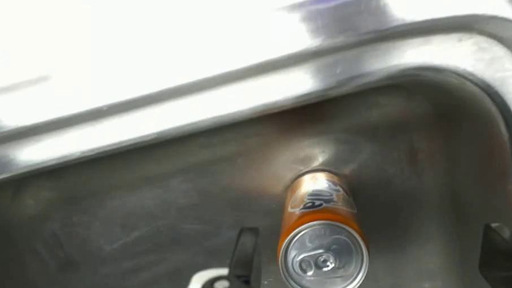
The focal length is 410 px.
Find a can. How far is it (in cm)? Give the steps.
Location: (323, 254)
Endpoints: (278, 247), (358, 225)
Apparent size = sqrt((358 - 278)^2 + (247 - 225)^2) = 83 px
True size: about 4.8 cm
Depth = focal length * true size / apparent size = 410 * 4.8 / 83 = 23.7 cm
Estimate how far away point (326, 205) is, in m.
0.25
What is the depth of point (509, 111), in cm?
19.7
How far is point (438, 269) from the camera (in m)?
0.34
